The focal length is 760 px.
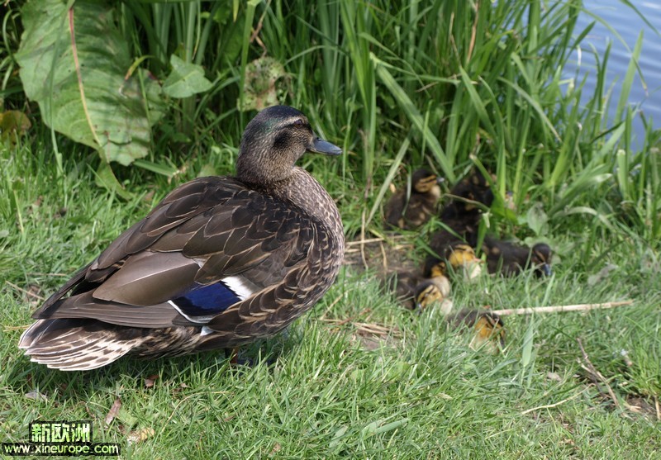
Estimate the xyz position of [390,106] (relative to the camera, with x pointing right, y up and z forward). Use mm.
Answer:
(336, 695, 4270)

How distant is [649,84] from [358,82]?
3002mm

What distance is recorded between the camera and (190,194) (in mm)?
2918

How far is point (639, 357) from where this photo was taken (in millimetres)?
3291

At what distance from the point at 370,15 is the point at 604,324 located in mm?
1981

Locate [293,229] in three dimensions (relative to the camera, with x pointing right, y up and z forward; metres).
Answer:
(-0.14, 0.00, 2.88)

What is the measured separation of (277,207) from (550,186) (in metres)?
1.98

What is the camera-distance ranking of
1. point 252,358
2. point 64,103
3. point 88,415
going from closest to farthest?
point 88,415 < point 252,358 < point 64,103

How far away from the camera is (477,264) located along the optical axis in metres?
3.99

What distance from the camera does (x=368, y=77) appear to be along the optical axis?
4.02 metres

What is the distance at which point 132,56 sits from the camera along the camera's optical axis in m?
4.16

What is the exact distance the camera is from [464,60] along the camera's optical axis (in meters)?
4.18

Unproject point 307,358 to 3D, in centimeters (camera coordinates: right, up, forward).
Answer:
(-9, -50, 294)

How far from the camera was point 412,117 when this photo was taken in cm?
413

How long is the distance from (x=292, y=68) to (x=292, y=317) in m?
1.91

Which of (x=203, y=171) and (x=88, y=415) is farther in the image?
(x=203, y=171)

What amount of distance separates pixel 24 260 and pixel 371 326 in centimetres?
155

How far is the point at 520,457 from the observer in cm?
268

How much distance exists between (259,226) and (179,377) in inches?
24.5

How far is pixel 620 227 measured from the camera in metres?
4.38

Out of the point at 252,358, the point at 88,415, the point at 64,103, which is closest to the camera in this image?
the point at 88,415

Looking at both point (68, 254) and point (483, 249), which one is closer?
point (68, 254)

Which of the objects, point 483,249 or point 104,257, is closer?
point 104,257
